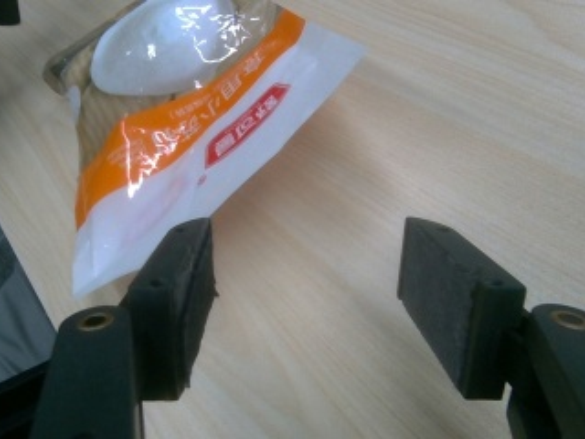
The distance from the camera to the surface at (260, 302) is 6.5 in.
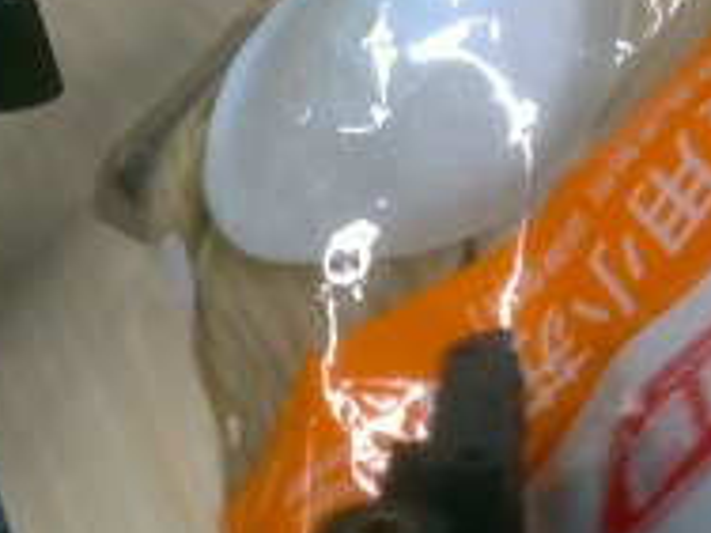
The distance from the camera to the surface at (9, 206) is 11.9 in.
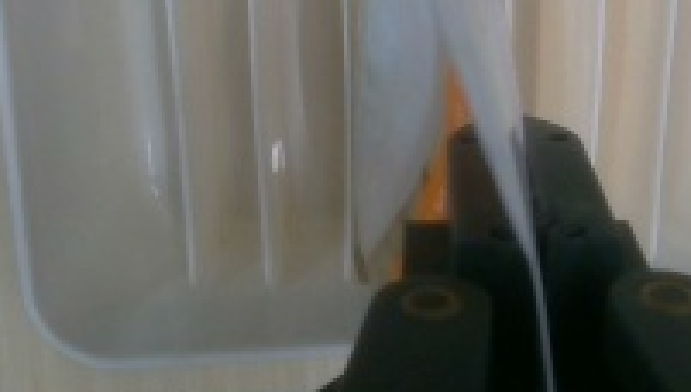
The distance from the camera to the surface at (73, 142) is 10.4 in.
